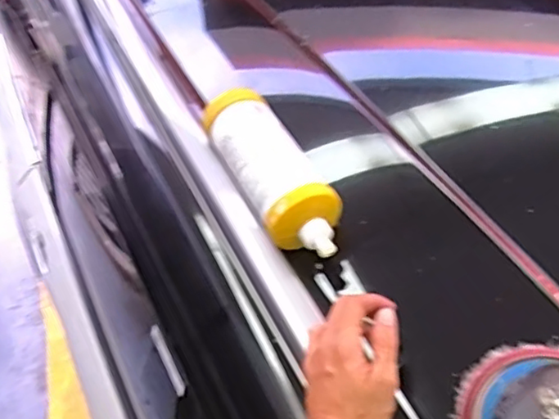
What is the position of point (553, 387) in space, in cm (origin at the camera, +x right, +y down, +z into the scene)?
(19.2, 12.4, 44.9)

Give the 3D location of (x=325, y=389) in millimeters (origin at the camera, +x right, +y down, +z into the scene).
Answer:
(38, 151, 535)

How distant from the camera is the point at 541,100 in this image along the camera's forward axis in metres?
2.540

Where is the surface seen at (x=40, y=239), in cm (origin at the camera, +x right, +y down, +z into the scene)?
(-56.9, 7.0, 149.5)

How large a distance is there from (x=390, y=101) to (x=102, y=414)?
1760 mm

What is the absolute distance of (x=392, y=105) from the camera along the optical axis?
2.818 metres

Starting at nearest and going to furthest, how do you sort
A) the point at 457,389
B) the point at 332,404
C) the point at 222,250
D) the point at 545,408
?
the point at 545,408 < the point at 332,404 < the point at 457,389 < the point at 222,250

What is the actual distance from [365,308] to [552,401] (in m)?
0.176

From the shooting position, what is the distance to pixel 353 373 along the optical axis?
0.527 meters

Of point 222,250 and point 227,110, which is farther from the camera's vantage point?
point 222,250

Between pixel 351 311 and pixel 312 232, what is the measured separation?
0.117 meters

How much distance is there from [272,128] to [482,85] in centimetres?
201.1

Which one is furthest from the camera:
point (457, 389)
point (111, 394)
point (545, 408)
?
point (111, 394)

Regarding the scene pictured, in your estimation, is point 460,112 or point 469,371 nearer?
point 469,371

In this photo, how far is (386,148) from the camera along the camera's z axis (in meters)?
2.447

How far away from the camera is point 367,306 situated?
57.2cm

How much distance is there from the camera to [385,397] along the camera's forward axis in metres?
0.526

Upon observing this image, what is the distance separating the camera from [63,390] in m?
2.468

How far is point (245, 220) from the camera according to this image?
2490mm

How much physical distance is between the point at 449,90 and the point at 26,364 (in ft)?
6.940

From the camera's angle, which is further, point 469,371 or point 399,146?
point 399,146

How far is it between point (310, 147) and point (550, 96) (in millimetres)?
1004

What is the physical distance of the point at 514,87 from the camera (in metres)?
2.493
